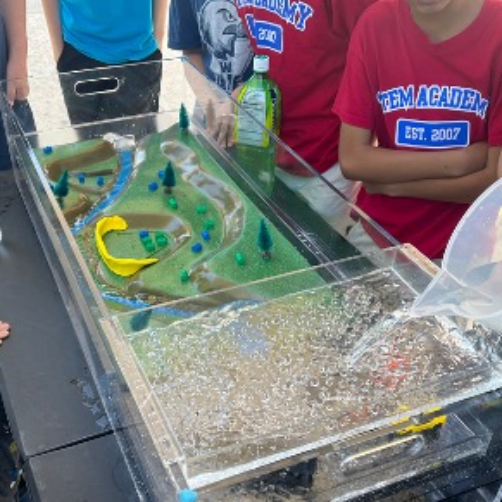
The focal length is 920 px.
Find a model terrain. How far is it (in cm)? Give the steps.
Position in the image: (164, 221)
Endpoints: (37, 152), (302, 283)
Size in the image = √((302 - 37)² + (283 - 152)²) = 296 px
Real size ≈ 55.2 cm
Depth = focal length · real size / size in the image = 920 · 55.2 / 296 = 171.6 cm
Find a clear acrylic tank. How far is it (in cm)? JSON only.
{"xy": [261, 351], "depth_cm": 125.5}
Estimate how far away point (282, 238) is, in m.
1.66
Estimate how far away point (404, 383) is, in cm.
120.7
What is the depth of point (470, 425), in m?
1.25
